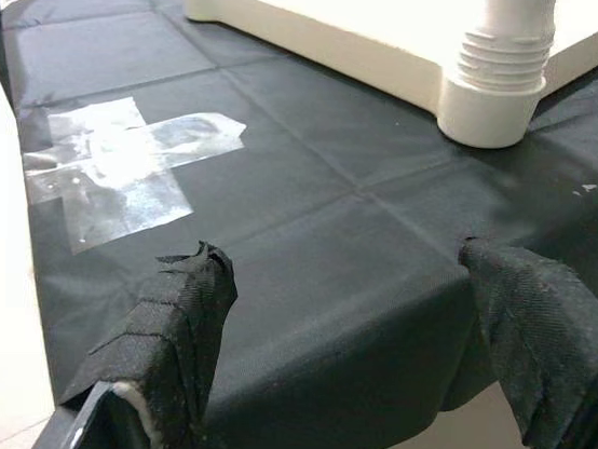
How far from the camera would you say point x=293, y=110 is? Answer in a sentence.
It's 29.2 cm away.

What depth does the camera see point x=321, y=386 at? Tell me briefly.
Roughly 15.6 cm.

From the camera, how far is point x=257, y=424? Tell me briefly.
14.7 cm.

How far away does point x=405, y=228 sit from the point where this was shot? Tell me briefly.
Close to 19.7 cm.

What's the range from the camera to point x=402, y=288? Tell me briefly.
17.0 cm or so.

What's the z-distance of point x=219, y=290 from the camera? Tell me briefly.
Roughly 9.5 cm.

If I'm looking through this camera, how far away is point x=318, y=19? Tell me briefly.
Roughly 34.4 cm from the viewpoint.

